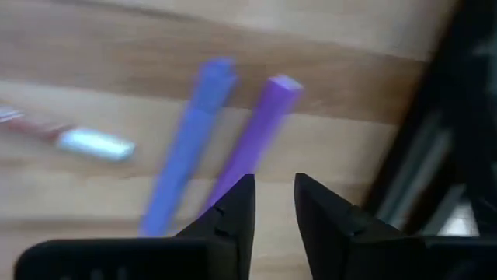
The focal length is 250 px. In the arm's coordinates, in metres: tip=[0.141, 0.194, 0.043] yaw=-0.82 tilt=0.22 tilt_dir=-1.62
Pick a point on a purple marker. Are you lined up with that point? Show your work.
Purple marker: pixel (282, 92)
Spot straight below the gripper: (257, 127)
Gap right in the picture ≈ 0.015 m
Gap up in the picture ≈ 0.020 m
Picture right, in the arm's axes = (cos(yaw), sin(yaw)) = (cos(-0.82), sin(-0.82)) = (0.682, -0.731)
Picture up, in the arm's axes = (-sin(yaw), cos(yaw)) = (0.731, 0.682)
Move = gap right × picture right + gap up × picture up = 0.015 × (0.682, -0.731) + 0.020 × (0.731, 0.682) = (0.025, 0.003) m
Goal = tip + move = (0.141, 0.194) + (0.025, 0.003) = (0.166, 0.197) m
Length of the move = √(0.025² + 0.003²) = 0.025 m
Lined up (within 0.02 m)? 0.025 ≥ 0.02, so no
